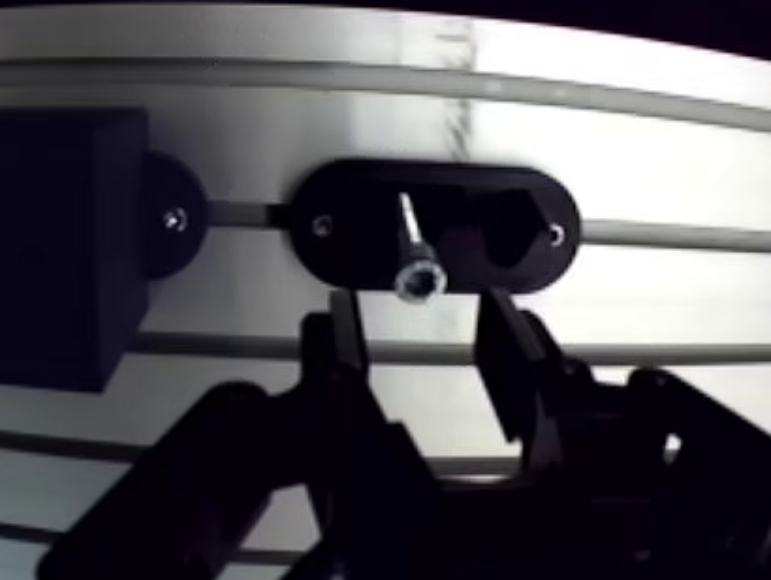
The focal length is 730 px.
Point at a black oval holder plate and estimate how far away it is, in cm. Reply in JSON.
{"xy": [497, 211], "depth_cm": 24.6}
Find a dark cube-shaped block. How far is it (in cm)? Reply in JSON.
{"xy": [0, 187], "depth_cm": 18.1}
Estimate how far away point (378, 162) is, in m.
0.245
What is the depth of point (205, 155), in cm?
25.0
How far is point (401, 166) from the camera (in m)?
0.244
